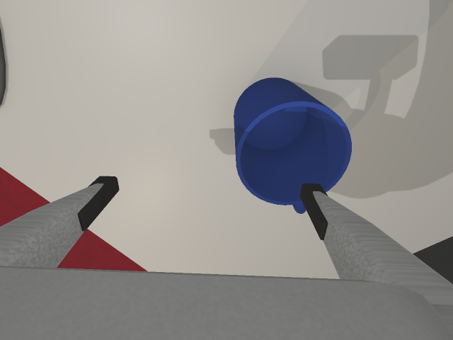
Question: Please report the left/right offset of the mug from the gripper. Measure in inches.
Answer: That's 2.9 in right.

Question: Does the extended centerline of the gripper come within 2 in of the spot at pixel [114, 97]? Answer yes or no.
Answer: No.

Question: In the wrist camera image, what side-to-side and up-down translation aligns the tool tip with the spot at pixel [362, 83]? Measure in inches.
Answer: Move 5.5 in right and 1.6 in up.

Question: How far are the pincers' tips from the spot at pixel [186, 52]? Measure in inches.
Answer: The fingertips are 6.1 in from the spot at pixel [186, 52].

